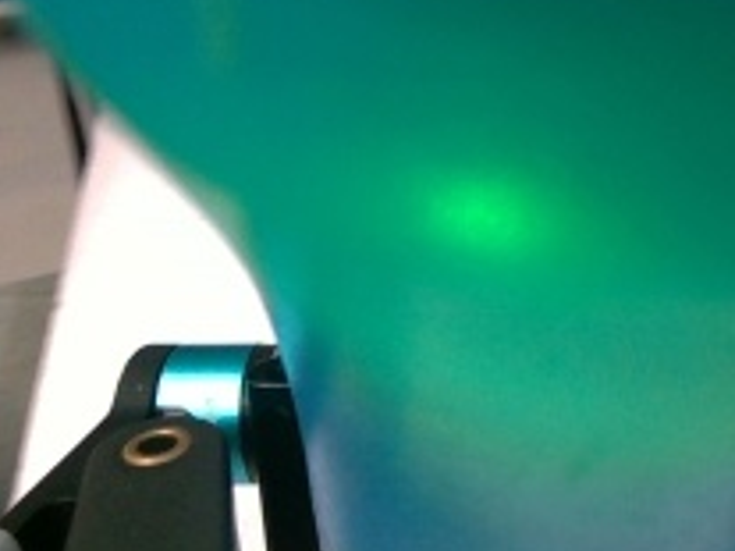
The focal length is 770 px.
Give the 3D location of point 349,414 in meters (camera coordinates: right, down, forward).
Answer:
(-0.001, 0.012, 0.065)

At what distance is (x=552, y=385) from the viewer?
0.055 metres

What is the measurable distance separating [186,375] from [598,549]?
0.050 meters

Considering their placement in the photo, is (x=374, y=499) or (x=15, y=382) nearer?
(x=374, y=499)

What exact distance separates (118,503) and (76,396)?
10.36 inches

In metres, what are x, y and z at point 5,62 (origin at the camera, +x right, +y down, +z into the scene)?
(-0.885, -0.529, 2.016)

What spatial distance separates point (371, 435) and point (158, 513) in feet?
0.061

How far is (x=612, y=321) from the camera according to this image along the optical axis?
51 millimetres

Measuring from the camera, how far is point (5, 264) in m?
1.413

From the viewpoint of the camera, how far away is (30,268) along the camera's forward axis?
4.582 ft

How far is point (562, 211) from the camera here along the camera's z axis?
0.159 ft

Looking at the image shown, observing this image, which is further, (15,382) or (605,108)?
(15,382)

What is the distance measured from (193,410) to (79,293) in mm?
288

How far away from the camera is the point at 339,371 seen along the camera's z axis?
6.4cm

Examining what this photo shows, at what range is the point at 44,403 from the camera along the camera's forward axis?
31.3cm

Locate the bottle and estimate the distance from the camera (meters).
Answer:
(566,190), 0.048 meters

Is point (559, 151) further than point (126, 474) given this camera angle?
No

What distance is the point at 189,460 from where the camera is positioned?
0.073m
